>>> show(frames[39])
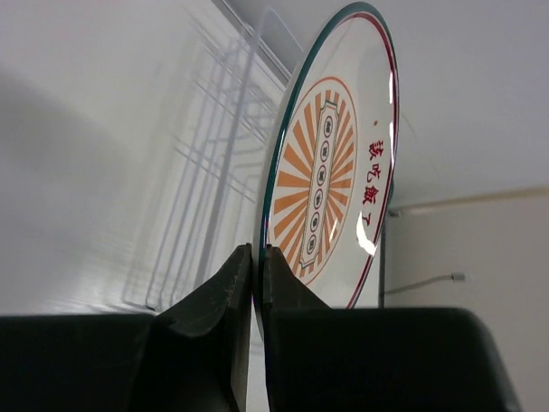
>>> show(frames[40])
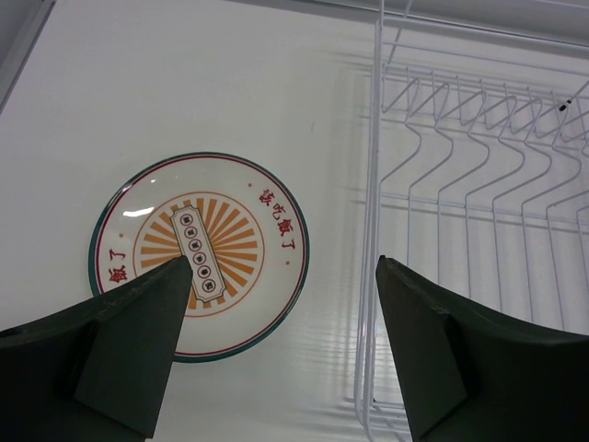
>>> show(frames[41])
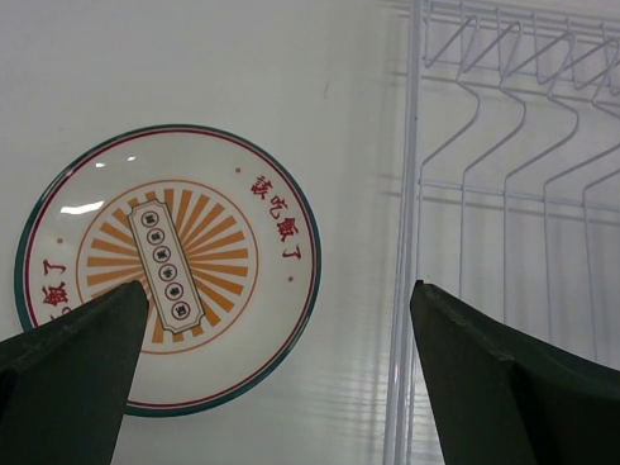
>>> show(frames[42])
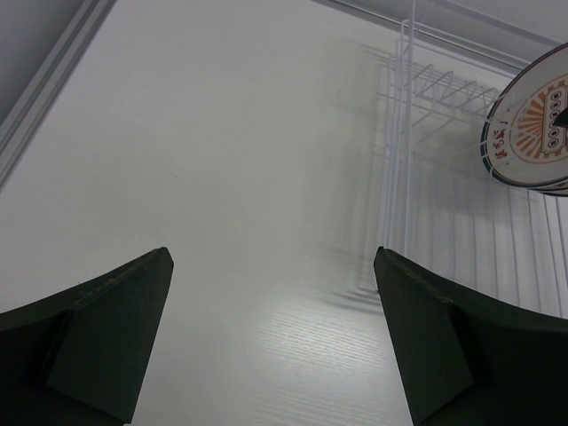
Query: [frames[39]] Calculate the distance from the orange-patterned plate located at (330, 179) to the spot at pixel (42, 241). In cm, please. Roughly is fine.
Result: Approximately 26 centimetres.
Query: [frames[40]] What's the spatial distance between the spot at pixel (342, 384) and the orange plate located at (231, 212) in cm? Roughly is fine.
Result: Roughly 19 centimetres in a straight line.
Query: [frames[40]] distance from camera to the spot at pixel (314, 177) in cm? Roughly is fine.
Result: Close to 40 centimetres.
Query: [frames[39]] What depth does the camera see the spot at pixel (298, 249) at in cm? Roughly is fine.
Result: About 19 centimetres.
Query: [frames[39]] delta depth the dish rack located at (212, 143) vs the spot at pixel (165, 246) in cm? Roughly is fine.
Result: About 9 centimetres.
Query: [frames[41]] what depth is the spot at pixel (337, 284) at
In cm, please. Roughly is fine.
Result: Roughly 35 centimetres from the viewpoint.
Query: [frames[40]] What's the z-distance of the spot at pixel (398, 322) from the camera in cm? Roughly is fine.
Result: The spot at pixel (398, 322) sits about 12 centimetres away.
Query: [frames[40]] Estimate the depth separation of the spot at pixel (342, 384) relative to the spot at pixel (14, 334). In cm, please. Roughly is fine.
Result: Depth difference is 25 centimetres.
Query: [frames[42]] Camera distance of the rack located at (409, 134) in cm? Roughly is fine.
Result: Approximately 50 centimetres.
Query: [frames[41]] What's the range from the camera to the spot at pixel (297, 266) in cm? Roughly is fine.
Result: I'd say 34 centimetres.
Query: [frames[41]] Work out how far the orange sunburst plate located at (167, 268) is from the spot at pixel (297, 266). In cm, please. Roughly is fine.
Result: About 9 centimetres apart.
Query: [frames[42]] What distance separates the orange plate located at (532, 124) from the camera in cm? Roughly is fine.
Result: It's roughly 46 centimetres from the lens.
